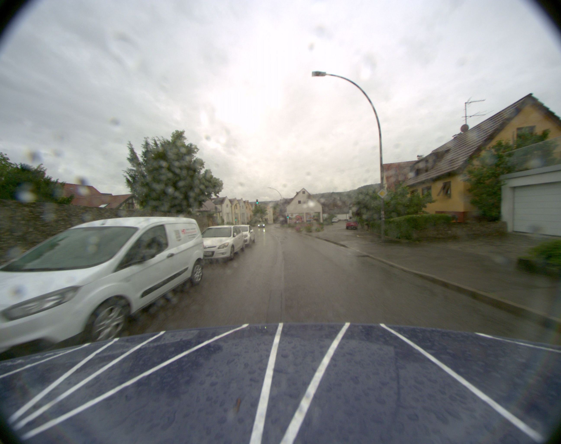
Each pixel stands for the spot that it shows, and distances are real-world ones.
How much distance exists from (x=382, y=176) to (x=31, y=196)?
135 ft

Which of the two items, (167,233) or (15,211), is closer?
(167,233)

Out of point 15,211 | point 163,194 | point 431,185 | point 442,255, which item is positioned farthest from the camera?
point 431,185

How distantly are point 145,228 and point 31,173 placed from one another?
84.2ft

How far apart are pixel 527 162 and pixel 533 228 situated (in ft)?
10.4

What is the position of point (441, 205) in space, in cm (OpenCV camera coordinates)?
(1154, -133, 1424)

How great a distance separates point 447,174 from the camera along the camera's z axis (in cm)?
1237

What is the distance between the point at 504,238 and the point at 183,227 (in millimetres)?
13556

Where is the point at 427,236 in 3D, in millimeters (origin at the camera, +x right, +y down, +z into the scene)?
(7450, 644, 10064)

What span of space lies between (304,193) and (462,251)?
140 ft

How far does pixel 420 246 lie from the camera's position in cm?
964

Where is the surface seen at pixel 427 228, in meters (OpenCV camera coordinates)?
(7.62, 0.21, 10.31)

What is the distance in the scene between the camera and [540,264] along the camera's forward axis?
4453 mm

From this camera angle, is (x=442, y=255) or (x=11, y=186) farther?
(x=11, y=186)

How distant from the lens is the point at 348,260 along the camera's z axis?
8137 millimetres

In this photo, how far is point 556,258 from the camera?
14.0ft

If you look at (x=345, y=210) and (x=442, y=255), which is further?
(x=345, y=210)

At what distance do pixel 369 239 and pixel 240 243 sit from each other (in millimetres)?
9137

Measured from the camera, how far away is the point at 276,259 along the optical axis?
8.91 meters

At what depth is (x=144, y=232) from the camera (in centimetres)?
352

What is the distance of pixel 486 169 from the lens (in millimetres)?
9932

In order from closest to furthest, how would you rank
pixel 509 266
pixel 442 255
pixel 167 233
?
1. pixel 167 233
2. pixel 509 266
3. pixel 442 255

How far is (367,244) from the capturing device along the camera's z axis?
37.4 feet
